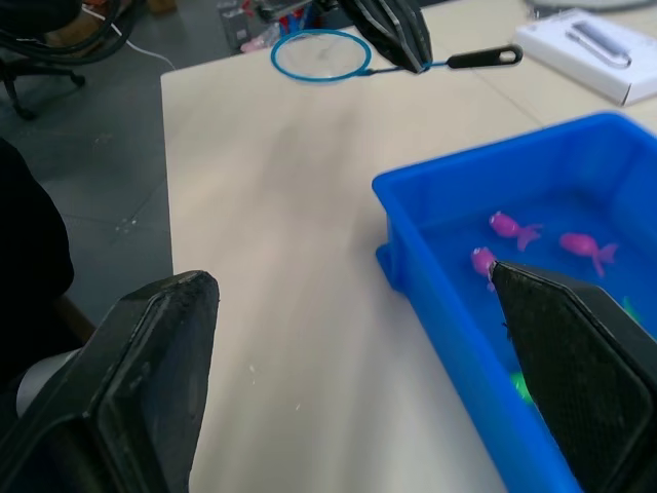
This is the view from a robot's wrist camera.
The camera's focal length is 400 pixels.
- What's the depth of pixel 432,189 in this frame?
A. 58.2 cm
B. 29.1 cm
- B. 29.1 cm
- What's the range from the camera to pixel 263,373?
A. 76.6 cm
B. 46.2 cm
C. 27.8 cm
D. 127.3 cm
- C. 27.8 cm
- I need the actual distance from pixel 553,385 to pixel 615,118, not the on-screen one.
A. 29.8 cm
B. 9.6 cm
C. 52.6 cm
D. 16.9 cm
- A. 29.8 cm
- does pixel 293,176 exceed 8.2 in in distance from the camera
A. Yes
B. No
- A. Yes
